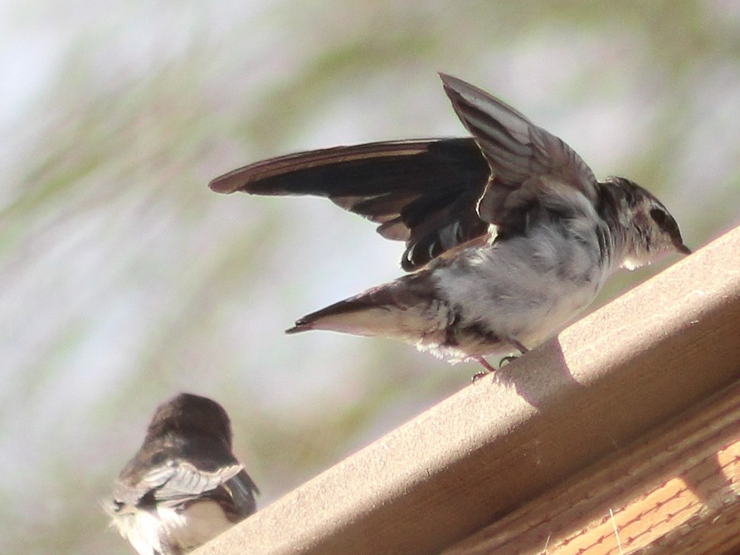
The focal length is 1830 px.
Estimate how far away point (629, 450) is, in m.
0.393
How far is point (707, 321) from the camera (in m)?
0.381
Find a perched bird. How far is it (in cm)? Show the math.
Position in the image: (476, 229)
Edge pixels: (209, 185), (687, 249)
Apparent size = sqrt((687 - 209)^2 + (249 - 185)^2) = 482 px
Real size: about 14.3 cm
Distance from the camera = focal length * real size / apparent size = 1830 * 14.3 / 482 = 54.3 cm
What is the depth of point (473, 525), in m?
0.401
